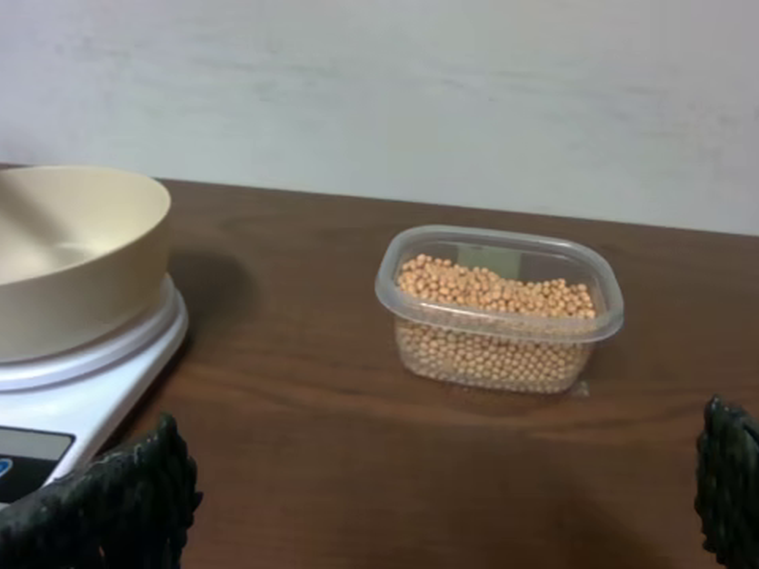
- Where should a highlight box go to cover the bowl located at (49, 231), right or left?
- Left.
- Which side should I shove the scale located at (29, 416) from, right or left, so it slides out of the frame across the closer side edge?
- Right.
